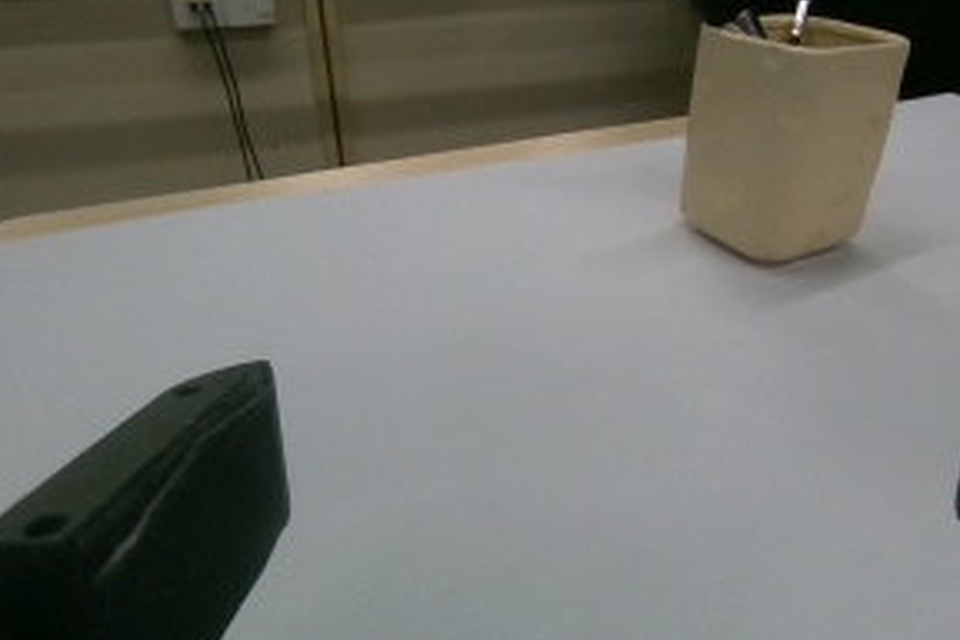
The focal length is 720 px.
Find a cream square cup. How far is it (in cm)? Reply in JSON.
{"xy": [791, 101], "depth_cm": 32.4}
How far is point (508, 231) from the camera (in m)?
0.400
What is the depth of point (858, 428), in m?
0.266
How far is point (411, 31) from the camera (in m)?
1.492
